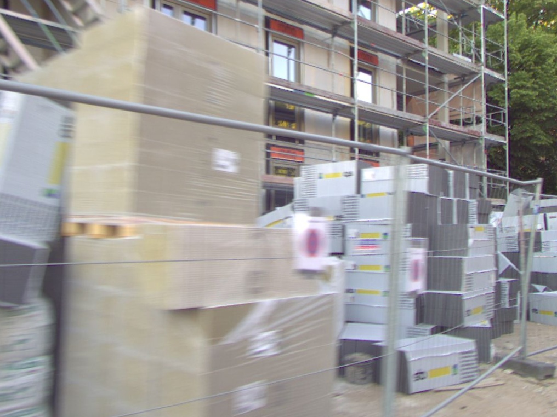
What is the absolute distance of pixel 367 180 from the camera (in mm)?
7940

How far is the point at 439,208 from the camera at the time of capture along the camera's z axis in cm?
771

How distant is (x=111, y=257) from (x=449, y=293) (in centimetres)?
546

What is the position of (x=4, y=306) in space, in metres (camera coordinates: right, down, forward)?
(-1.83, 0.63, 3.52)

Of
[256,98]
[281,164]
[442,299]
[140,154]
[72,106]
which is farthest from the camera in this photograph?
[281,164]

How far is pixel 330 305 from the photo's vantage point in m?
5.62

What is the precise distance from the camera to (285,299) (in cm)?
567

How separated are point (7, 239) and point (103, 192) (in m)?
0.70

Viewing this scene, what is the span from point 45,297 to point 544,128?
2626 centimetres

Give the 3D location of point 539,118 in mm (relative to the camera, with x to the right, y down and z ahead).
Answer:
(13403, -4447, 29167)

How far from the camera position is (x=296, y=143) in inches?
529

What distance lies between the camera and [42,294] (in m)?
4.01

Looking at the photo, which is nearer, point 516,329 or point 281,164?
point 516,329

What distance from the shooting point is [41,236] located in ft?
12.6

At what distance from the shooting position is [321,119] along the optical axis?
14065mm

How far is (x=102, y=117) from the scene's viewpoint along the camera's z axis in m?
3.73

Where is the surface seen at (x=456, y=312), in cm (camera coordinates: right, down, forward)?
(212, 121, 662)

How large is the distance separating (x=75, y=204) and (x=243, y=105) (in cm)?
143

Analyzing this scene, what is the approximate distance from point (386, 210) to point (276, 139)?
6194 millimetres

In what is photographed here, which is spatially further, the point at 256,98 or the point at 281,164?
the point at 281,164

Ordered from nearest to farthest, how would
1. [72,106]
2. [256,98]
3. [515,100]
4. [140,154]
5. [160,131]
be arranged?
[160,131], [140,154], [72,106], [256,98], [515,100]

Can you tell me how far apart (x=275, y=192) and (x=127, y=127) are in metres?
9.43

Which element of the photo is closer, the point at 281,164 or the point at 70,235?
the point at 70,235
